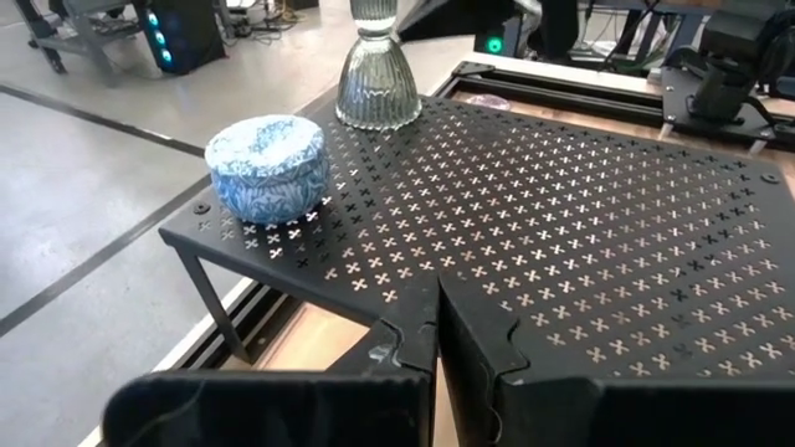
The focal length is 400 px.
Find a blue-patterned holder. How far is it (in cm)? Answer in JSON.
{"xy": [266, 157], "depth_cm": 19.7}
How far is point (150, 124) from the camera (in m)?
2.327
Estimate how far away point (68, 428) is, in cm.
106.5
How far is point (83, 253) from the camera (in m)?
1.550
